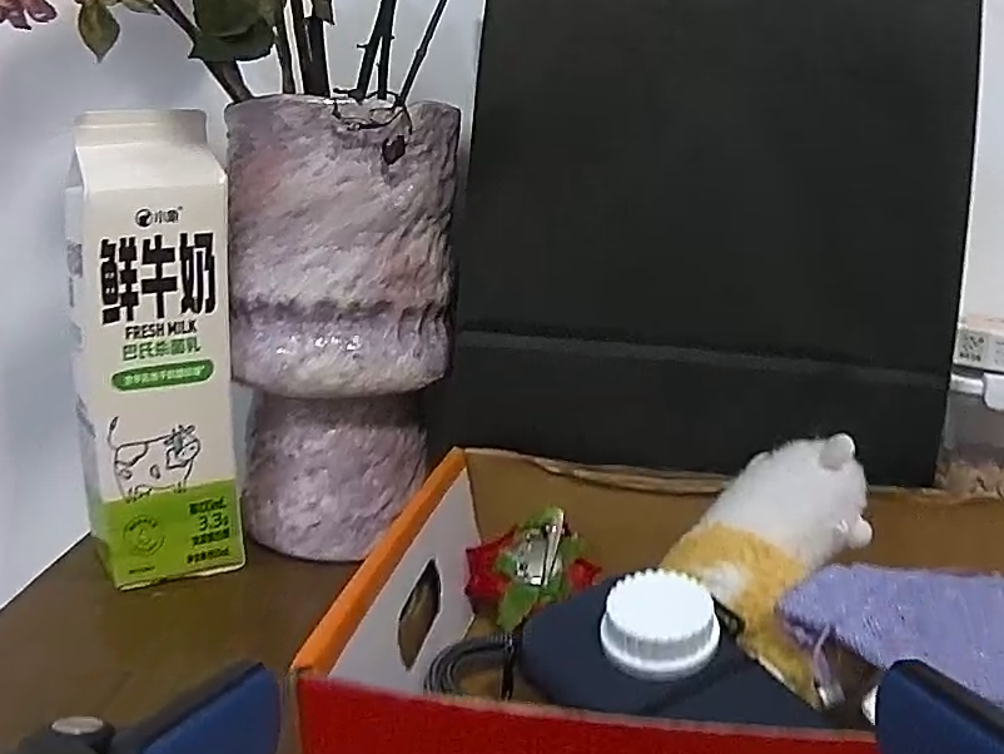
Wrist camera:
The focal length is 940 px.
1. Say someone nudges the black paper bag at (x=719, y=188) straight toward the middle of the picture. Would it slide left or right?
left
2. Placing ten identical items end to end, which would make the shorter row: ten of the black paper bag at (x=719, y=188) or the white ribbed cap at (x=662, y=629)?
the white ribbed cap
3. Which word should not go in the gap of 'in real life, the milk carton at (x=148, y=193) is ___ than the white ribbed cap at (x=662, y=629)', smaller or bigger?
smaller
